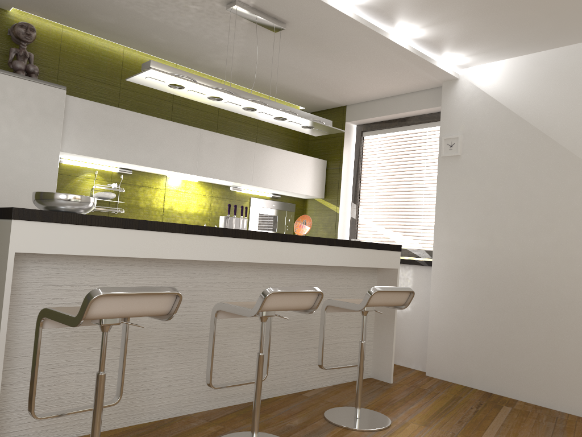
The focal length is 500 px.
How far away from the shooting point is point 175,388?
9.79 ft

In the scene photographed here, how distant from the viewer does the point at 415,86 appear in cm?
483

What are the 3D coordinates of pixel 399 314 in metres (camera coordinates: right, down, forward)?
(1.05, 0.93, 4.88)

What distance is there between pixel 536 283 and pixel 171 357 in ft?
9.10

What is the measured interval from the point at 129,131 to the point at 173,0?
1.15 m

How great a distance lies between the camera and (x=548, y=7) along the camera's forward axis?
10.9ft

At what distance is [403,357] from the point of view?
15.8 feet

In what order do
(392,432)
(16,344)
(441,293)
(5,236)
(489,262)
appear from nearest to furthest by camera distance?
(5,236), (16,344), (392,432), (489,262), (441,293)

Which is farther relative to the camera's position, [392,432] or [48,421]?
[392,432]

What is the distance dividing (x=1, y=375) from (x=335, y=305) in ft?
5.96

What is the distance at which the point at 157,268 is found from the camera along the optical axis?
2894mm

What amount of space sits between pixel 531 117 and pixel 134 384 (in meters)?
3.51

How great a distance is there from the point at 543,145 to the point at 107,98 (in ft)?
11.8

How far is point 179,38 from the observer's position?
13.4 feet

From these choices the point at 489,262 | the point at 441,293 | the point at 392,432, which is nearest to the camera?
the point at 392,432

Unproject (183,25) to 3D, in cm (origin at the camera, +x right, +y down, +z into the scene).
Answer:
(-82, -147, 383)

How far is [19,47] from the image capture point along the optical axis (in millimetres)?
3738

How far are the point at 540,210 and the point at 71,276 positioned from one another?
3360 millimetres

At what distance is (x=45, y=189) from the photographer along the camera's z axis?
3.55 meters

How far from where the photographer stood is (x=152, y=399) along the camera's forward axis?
2880mm

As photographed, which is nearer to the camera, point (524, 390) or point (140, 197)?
point (524, 390)

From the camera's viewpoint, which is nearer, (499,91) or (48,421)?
(48,421)

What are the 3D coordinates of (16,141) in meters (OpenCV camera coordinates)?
(-1.87, -0.52, 3.42)
